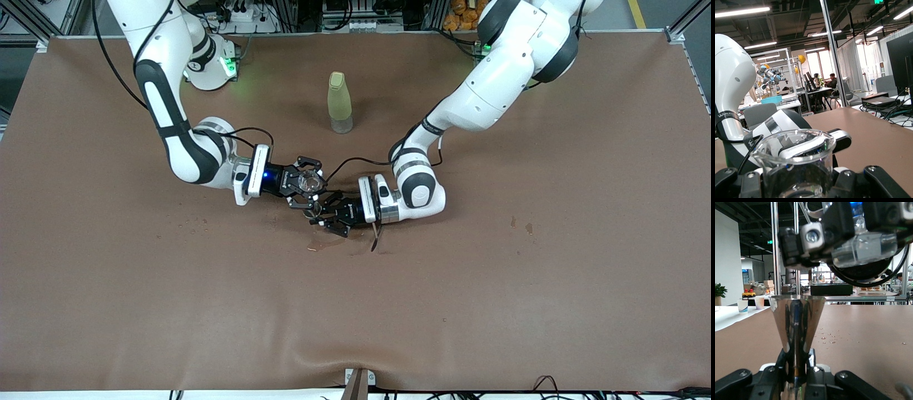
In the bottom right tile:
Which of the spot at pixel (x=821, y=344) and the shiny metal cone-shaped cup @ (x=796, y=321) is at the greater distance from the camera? The spot at pixel (x=821, y=344)
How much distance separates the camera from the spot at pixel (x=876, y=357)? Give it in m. 0.407 m
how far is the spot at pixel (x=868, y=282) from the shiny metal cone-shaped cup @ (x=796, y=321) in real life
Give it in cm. 17.1 cm
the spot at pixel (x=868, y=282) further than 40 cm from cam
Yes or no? No
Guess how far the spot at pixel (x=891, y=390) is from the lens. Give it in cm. 28.7 cm
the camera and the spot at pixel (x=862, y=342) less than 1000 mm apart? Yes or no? Yes
